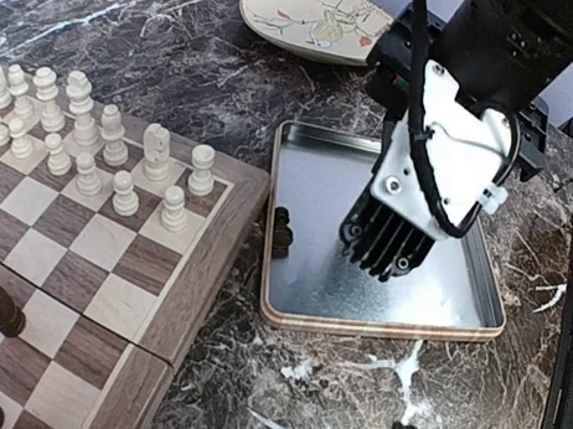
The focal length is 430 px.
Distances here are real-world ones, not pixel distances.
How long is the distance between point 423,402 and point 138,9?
482mm

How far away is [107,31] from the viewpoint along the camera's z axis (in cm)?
39.9

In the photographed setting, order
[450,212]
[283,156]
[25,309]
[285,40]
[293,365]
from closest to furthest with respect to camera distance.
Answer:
[450,212], [25,309], [293,365], [283,156], [285,40]

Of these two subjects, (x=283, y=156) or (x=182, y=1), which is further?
(x=182, y=1)

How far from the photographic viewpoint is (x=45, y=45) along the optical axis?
37.0cm

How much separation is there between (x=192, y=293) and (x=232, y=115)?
18.0cm

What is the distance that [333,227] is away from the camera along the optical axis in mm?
300

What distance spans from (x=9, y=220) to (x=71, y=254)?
51mm

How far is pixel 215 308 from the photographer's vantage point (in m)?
0.247

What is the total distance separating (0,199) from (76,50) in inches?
8.37

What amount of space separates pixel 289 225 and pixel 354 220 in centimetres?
12.8

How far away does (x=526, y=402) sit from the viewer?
242 mm

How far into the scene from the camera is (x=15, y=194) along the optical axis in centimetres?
23.4

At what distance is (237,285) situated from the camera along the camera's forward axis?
25.9 cm

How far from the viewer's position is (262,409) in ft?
0.708

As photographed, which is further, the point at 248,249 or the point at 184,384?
the point at 248,249

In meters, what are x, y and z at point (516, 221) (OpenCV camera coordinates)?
(0.208, 0.006, 0.347)

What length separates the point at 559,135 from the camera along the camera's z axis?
0.466 m

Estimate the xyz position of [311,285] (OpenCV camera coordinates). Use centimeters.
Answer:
(1.6, 4.5, 26.7)

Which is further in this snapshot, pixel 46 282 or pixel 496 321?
pixel 496 321

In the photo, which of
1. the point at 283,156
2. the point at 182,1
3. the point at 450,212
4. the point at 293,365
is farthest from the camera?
the point at 182,1

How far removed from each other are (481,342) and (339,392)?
0.113 m

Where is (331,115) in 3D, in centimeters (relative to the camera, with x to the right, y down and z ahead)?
(4.1, -8.9, 37.8)
